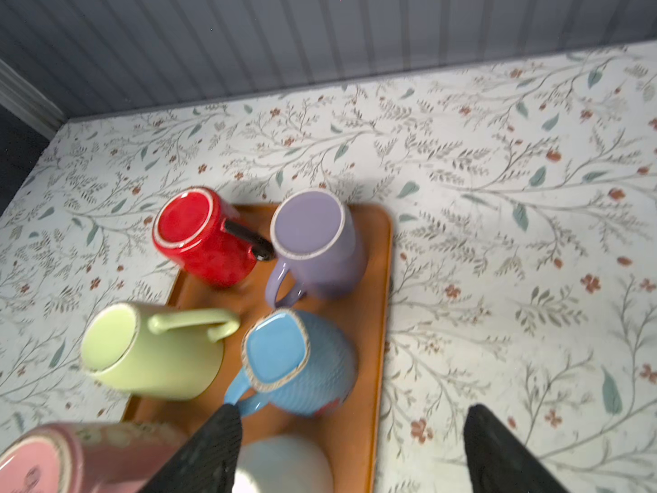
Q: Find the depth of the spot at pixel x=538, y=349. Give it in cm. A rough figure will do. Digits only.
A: 26
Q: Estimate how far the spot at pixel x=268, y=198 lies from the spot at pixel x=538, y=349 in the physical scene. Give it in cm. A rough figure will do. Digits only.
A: 36
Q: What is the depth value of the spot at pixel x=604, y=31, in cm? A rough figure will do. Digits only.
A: 40
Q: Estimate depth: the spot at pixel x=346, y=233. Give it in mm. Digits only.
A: 279
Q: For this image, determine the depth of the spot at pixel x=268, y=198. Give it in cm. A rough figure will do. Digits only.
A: 44
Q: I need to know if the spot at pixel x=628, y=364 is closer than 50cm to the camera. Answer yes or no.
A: Yes
